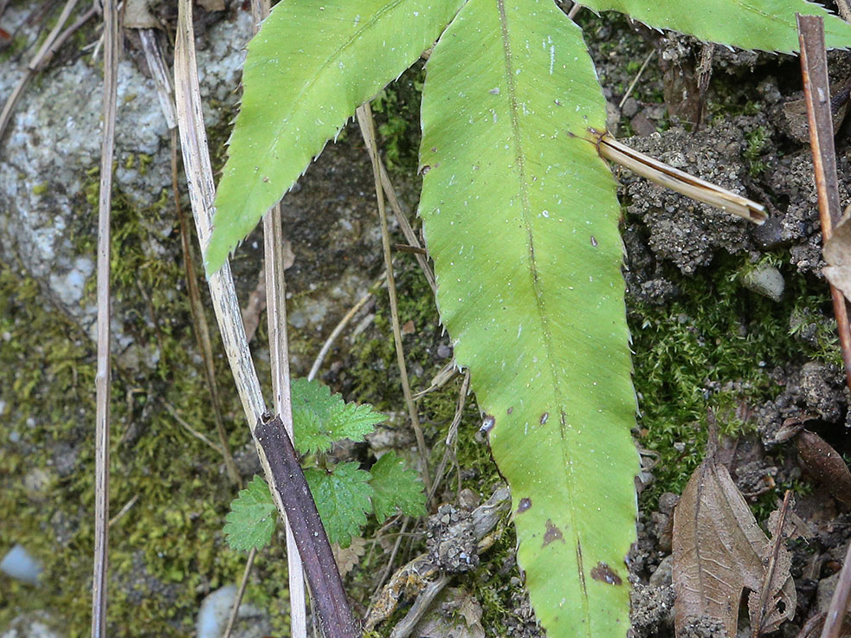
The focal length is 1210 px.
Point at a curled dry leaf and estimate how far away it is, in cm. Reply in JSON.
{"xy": [725, 555], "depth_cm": 20.2}
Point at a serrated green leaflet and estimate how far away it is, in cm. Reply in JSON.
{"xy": [542, 319], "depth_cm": 18.6}
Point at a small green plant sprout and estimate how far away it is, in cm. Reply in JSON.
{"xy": [512, 143], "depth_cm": 19.2}
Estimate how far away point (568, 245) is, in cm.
18.8
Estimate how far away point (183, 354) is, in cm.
24.3
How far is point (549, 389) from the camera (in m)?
0.184
